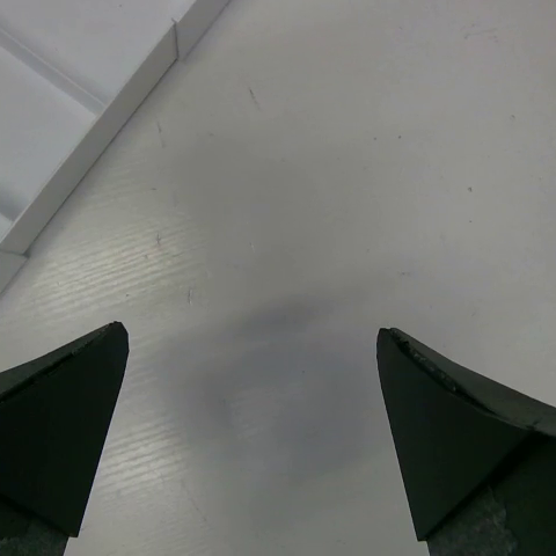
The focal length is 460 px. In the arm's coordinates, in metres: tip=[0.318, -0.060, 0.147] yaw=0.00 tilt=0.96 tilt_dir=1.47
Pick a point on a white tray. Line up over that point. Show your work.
White tray: pixel (19, 89)
Going straight down, the gripper lands at: (229, 324)
Gap right in the picture ≈ -0.128 m
Gap up in the picture ≈ 0.139 m
Picture right, in the arm's axes = (cos(yaw), sin(yaw)) = (cos(0.00), sin(0.00)) = (1.000, 0.000)
Picture up, in the arm's axes = (-sin(yaw), cos(yaw)) = (0.000, 1.000)
Move = gap right × picture right + gap up × picture up = -0.128 × (1.000, 0.000) + 0.139 × (0.000, 1.000) = (-0.128, 0.139) m
Goal = tip + move = (0.318, -0.060) + (-0.128, 0.139) = (0.190, 0.079) m
Distance to move = √((-0.128)² + 0.139²) = 0.189 m
Lined up before moving (within 0.02 m)? 0.189 ≥ 0.02, so no
